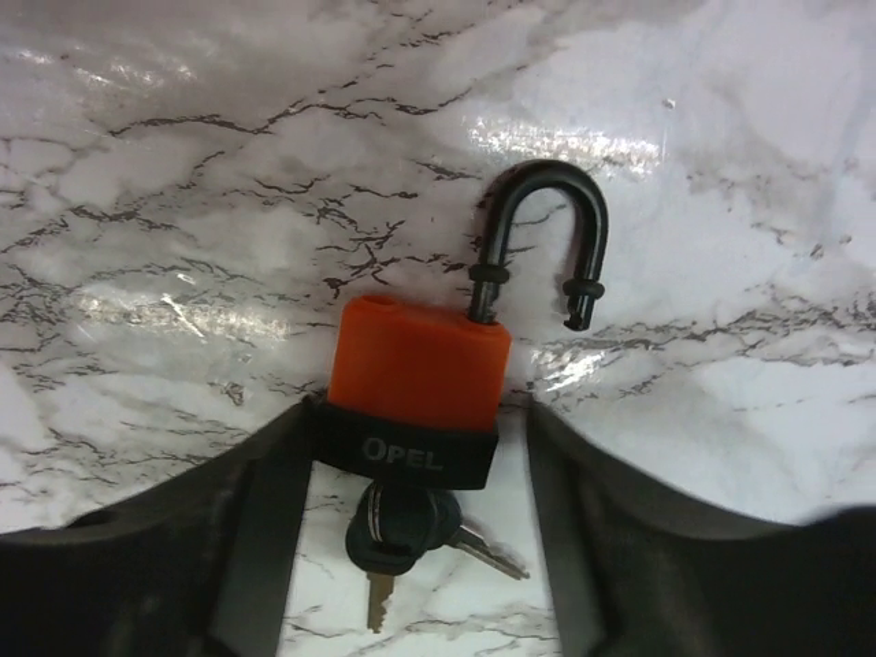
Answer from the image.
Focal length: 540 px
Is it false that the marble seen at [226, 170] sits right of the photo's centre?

yes

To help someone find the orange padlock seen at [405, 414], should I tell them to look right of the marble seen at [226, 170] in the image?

yes

